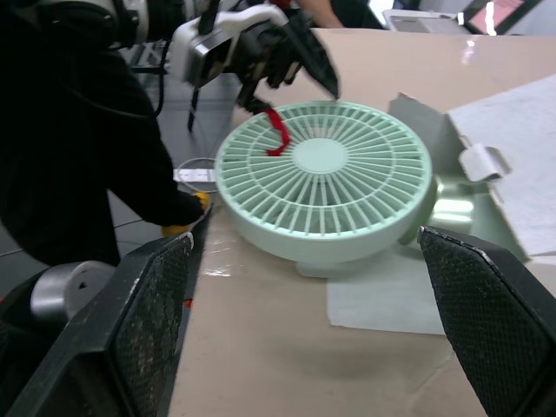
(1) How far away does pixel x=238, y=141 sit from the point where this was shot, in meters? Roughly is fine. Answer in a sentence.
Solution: The camera is 0.25 m from pixel x=238, y=141.
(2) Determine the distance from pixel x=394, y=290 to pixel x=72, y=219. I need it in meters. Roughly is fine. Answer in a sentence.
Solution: They're about 0.59 m apart.
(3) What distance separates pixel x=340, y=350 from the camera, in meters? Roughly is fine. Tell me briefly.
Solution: Approximately 0.21 m.
